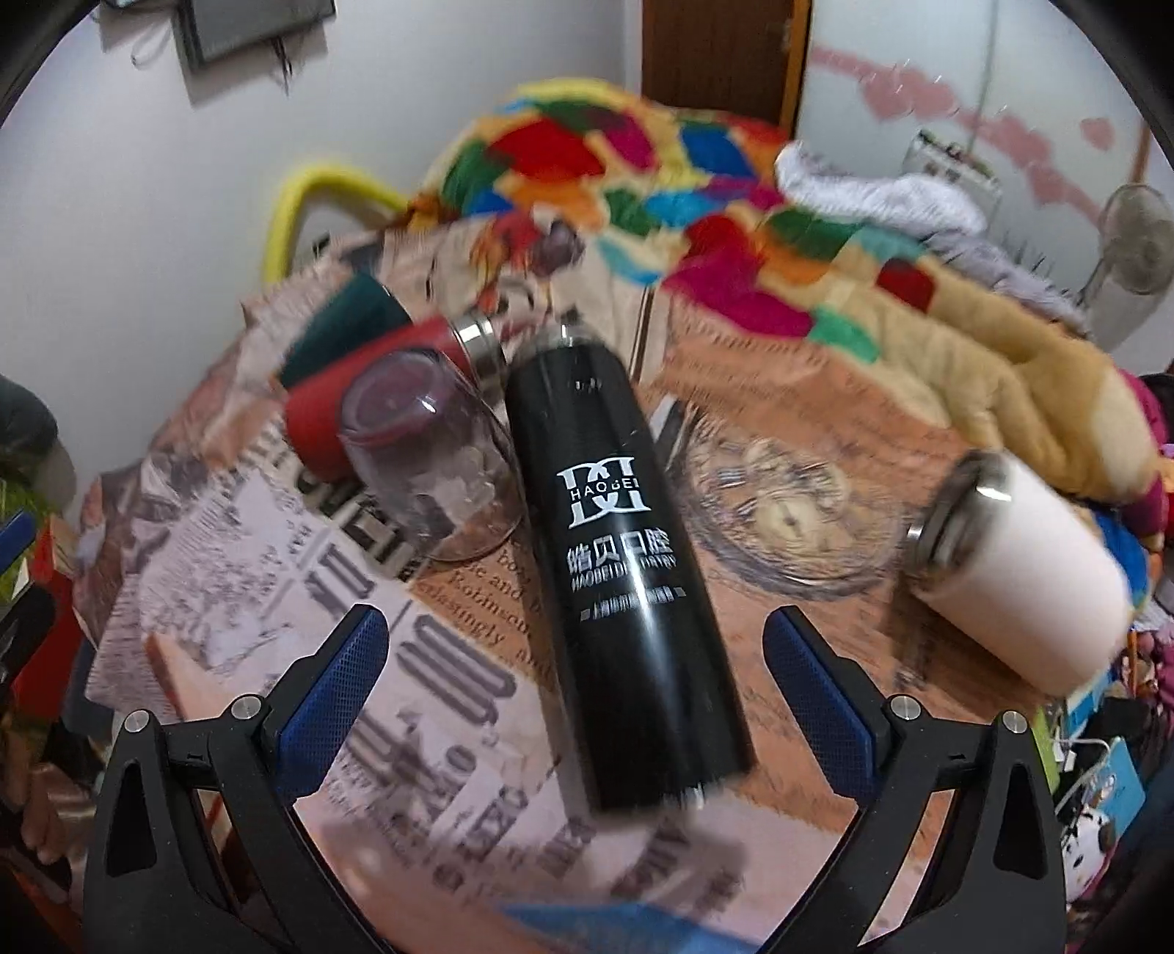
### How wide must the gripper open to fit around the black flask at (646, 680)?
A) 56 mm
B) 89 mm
A

